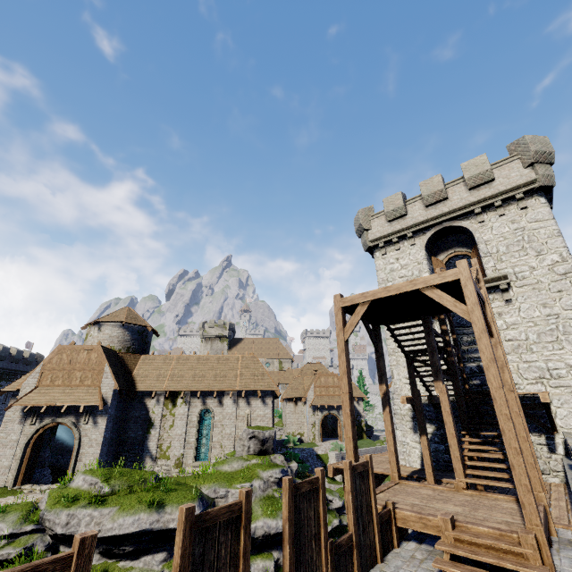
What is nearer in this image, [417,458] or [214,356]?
[417,458]

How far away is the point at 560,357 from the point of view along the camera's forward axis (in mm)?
13227

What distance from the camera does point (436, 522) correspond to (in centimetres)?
648

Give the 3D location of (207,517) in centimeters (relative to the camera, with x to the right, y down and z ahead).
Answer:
(-97, 288, 356)

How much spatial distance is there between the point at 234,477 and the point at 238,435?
5898 millimetres

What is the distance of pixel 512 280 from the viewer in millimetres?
15281

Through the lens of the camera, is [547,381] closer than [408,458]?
Yes

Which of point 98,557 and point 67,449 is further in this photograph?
point 67,449

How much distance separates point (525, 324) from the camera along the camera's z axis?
1441cm

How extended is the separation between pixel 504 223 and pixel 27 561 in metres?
28.0

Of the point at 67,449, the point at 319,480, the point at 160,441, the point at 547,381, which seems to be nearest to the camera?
the point at 319,480

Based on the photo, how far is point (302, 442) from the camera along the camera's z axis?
41750 mm

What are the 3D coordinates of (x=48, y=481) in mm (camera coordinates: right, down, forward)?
(-17890, 14723, 21562)

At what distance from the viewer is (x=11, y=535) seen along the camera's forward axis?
41.9 feet

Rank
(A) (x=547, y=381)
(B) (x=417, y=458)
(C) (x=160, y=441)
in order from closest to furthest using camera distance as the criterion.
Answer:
(A) (x=547, y=381) → (B) (x=417, y=458) → (C) (x=160, y=441)

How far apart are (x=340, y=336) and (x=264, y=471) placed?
1397 centimetres

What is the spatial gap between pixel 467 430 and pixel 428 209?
534 inches

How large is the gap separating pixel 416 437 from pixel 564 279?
1081cm

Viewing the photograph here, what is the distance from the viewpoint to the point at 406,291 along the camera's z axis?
850cm

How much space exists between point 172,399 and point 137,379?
3.53m

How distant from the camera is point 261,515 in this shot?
15836mm

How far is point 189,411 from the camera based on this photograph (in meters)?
23.6

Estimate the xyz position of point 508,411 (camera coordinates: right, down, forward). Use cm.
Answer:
(488, 275, 626)
